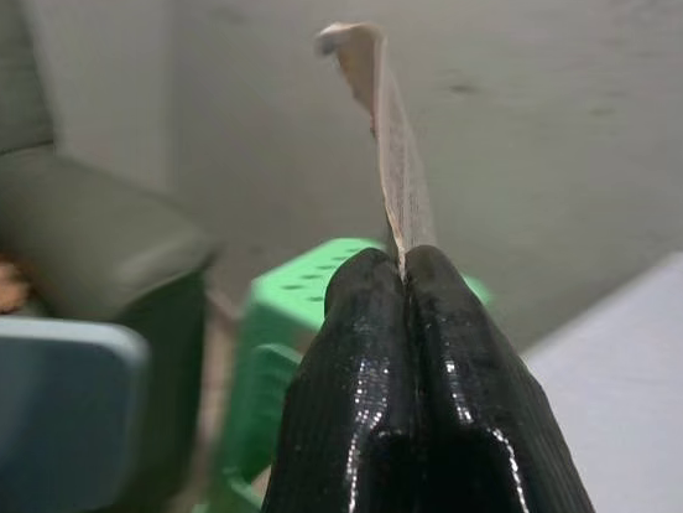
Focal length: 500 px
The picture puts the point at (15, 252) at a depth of 86.1 centimeters.
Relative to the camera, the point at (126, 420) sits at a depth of 44.4 centimeters.
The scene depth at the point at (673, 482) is 22.8 centimeters.
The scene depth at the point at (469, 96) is 79.5 centimeters.
